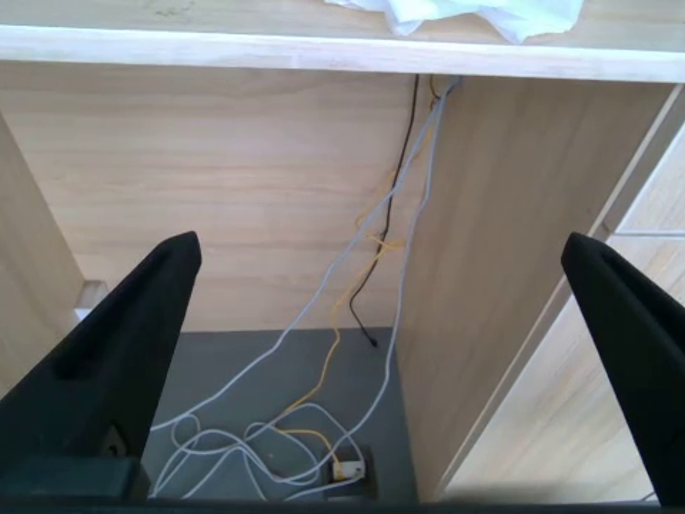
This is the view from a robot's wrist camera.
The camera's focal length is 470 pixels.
From the viewpoint of this photo, the point at (545, 423) is 61.5 cm away.
Relative to the camera, the point at (19, 244) sits at a depth of 79.9 cm.
The camera is separated from the point at (464, 353) by 69.7 cm.
